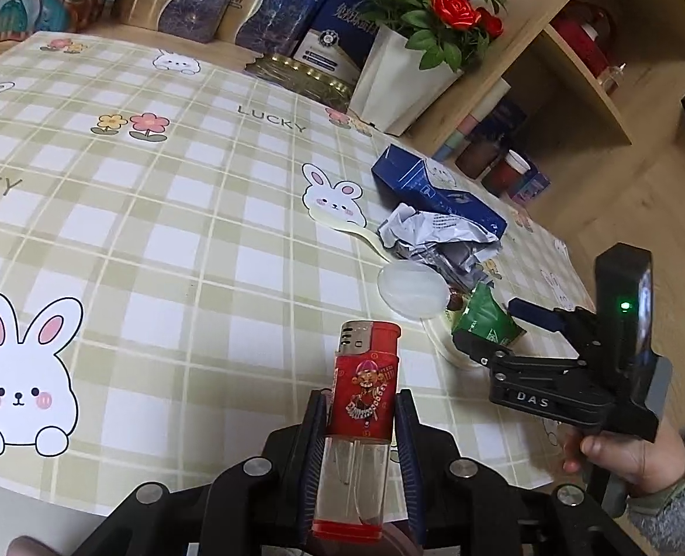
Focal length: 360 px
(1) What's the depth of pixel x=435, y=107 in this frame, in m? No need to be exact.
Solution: approx. 0.66 meters
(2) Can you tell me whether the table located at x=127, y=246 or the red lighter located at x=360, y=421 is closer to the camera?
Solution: the red lighter
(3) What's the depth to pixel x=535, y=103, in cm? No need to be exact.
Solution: approx. 89 centimeters
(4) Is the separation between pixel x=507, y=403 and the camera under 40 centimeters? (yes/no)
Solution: yes
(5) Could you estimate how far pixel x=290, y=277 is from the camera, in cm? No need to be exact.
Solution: approx. 27 centimeters
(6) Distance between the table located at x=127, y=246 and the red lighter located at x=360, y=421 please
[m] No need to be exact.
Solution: approx. 0.19 meters
